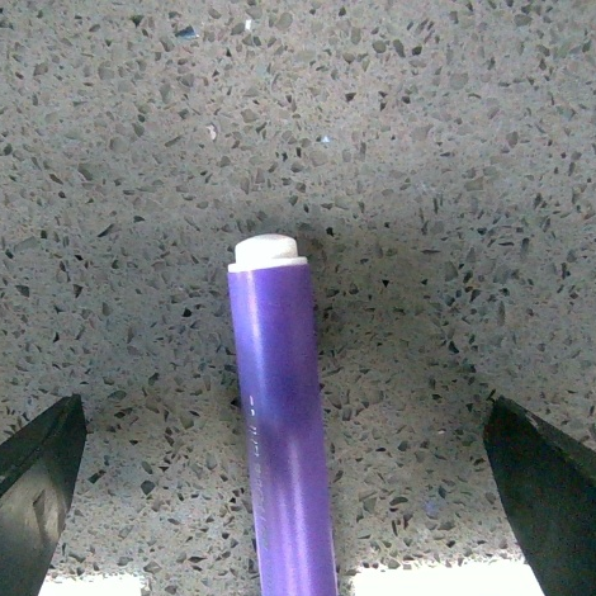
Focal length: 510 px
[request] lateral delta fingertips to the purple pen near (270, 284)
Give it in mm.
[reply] Left 3 mm.
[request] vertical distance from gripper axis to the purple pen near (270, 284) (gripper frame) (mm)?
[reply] Up 29 mm.
